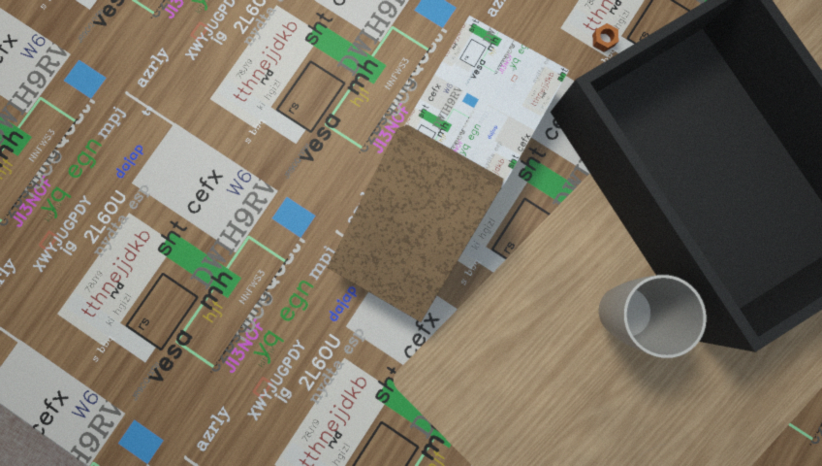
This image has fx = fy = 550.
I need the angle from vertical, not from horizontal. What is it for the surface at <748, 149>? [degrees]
90
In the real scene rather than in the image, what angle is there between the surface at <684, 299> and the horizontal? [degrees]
87
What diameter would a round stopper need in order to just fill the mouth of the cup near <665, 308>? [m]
0.054
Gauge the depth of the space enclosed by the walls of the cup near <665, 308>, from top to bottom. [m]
0.072
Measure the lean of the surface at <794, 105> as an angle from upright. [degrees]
0
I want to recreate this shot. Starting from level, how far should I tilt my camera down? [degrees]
84
